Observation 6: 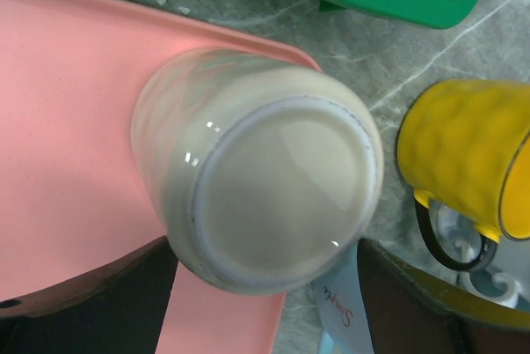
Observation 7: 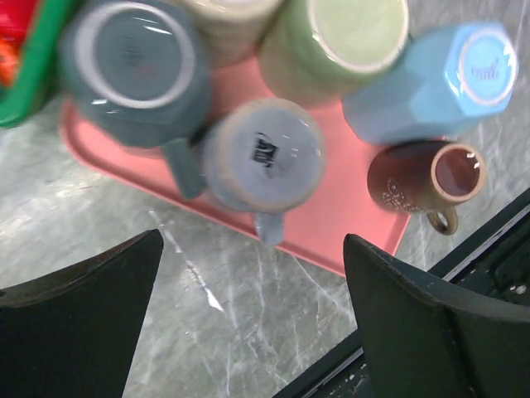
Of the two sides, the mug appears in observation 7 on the right.
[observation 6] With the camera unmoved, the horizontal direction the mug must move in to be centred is left.
